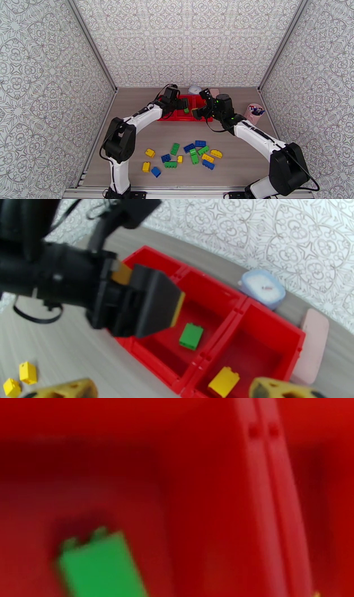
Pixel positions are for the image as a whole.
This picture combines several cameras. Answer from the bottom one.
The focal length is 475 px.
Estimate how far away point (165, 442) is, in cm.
23.6
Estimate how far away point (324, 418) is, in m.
0.24
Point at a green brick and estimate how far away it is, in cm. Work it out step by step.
Position in the image: (103, 581)
Opposite edges: (69, 594), (136, 566)
Size in pixels = sqrt((136 - 69)^2 + (594 - 566)^2) = 73 px
True size: about 3.3 cm
Depth = focal length * true size / size in pixels = 475 * 3.3 / 73 = 21.5 cm
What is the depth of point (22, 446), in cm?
22.5
